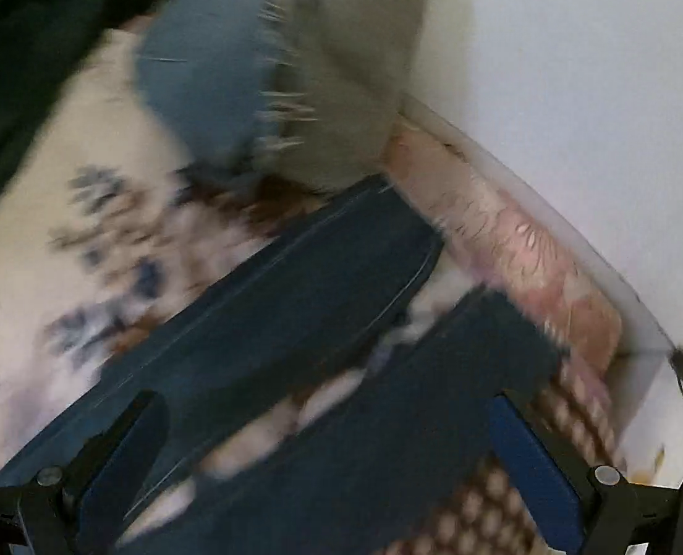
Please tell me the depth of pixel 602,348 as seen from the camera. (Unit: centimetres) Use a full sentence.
From where the picture was taken, pixel 602,348 is about 46 cm away.
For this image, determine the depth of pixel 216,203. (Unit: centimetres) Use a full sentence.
Judging by eye, pixel 216,203 is 28 cm from the camera.
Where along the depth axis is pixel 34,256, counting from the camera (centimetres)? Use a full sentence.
The z-distance from the camera to pixel 34,256 is 26 cm.
